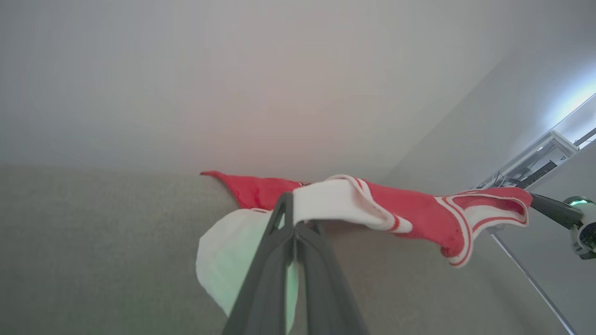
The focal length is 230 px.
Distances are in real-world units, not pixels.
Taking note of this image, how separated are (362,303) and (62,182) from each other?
12.75 inches

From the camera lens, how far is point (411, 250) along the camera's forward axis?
0.372m

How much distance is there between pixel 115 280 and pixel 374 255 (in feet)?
0.955

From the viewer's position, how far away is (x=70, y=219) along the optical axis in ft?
0.602

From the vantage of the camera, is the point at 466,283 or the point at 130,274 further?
the point at 466,283

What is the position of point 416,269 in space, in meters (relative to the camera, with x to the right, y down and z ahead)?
(0.178, 0.162, 0.338)

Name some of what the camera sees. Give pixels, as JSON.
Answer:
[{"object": "garment", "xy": [414, 217]}]

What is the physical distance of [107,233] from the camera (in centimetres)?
19.0

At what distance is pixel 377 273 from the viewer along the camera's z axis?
295 mm

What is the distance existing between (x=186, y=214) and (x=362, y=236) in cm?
24.4

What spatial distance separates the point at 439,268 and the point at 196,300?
367 mm

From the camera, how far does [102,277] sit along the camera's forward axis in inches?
6.45

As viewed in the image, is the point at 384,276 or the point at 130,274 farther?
the point at 384,276

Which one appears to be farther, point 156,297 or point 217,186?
point 217,186

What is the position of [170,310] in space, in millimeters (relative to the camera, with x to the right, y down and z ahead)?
(-96, 112, 168)

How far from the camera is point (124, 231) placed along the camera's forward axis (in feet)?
0.646

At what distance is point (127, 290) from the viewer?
0.542 ft

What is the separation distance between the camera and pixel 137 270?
0.178 metres
